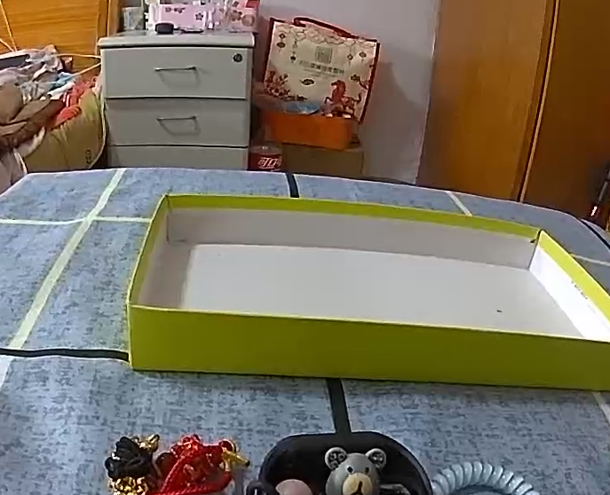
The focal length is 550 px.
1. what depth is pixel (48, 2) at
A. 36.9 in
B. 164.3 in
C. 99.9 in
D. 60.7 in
D.
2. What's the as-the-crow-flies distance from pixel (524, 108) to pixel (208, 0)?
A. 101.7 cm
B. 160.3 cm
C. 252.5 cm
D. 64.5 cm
A.
